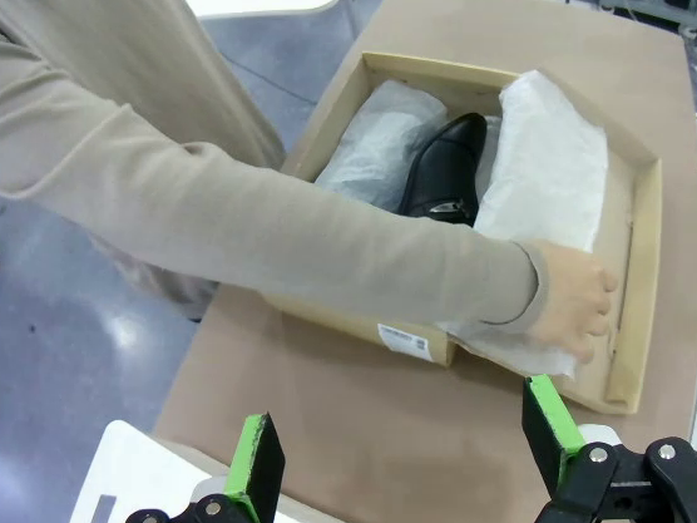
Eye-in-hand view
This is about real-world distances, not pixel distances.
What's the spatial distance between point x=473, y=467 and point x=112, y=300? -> 5.4 ft
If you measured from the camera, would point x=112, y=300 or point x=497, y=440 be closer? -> point x=497, y=440
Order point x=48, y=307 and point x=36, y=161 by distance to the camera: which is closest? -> point x=36, y=161
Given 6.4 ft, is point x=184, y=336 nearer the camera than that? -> yep
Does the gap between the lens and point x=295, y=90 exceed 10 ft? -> nope
